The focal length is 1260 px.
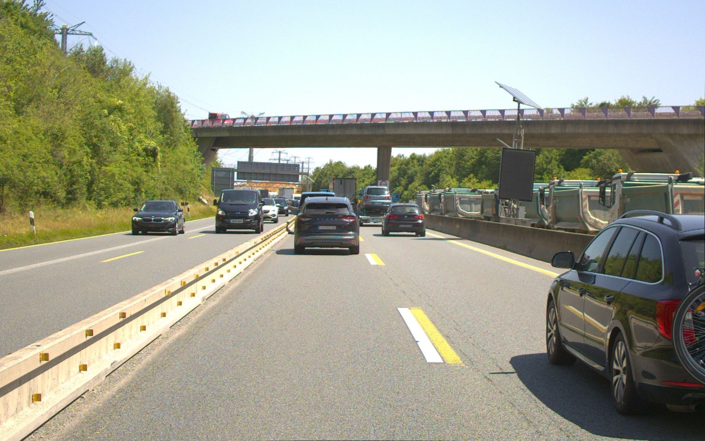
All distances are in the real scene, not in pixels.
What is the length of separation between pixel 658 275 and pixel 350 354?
17.8 ft

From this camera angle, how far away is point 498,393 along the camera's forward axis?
10.1 metres

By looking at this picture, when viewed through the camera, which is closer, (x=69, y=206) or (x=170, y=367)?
(x=170, y=367)

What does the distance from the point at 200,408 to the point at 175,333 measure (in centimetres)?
495

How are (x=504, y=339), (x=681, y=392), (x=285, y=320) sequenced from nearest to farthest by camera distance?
(x=681, y=392), (x=504, y=339), (x=285, y=320)

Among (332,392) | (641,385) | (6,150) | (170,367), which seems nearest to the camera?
(641,385)

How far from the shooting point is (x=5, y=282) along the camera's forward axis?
21.6 m

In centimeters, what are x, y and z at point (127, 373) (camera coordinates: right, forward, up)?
(-190, 1075, -134)

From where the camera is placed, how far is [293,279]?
77.6 feet

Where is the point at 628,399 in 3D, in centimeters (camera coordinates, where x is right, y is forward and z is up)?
(211, 955, -138)

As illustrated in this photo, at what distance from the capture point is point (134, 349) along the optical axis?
11.3 meters

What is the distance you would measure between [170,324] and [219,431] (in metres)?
5.72

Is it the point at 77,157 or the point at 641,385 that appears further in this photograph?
the point at 77,157

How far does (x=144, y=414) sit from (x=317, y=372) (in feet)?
8.13

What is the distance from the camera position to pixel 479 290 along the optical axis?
21423 millimetres

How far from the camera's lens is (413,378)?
10.8 meters

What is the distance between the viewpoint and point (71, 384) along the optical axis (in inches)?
355

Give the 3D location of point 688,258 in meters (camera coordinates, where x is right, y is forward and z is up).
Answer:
(2.14, 7.96, -0.26)

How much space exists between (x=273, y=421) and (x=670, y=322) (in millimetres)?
2737

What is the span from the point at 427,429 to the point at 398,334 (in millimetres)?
5820

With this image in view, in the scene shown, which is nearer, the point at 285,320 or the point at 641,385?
the point at 641,385

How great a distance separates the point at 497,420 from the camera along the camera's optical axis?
8800mm

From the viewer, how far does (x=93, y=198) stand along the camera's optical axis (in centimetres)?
6473
